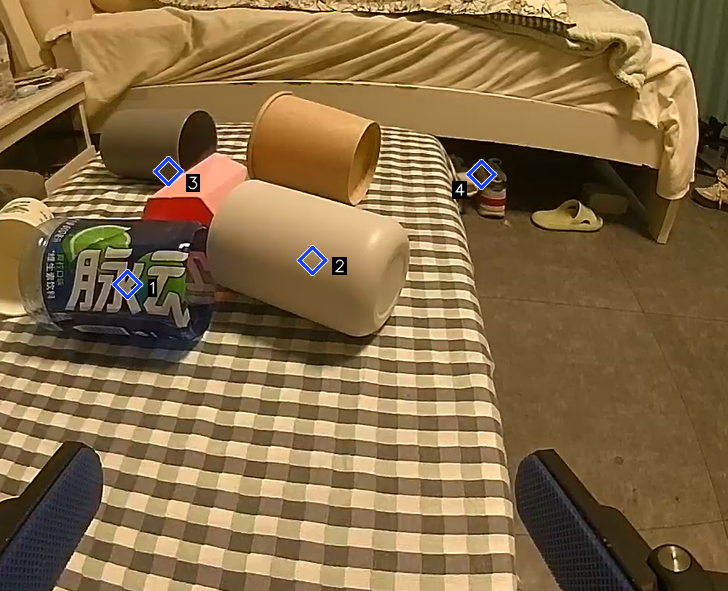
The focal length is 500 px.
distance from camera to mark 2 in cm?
25.5 cm
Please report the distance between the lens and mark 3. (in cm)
40.7 cm
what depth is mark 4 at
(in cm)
142.7 cm
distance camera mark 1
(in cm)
23.6 cm
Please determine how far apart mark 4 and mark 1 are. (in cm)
132.9 cm
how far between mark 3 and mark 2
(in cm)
23.0 cm
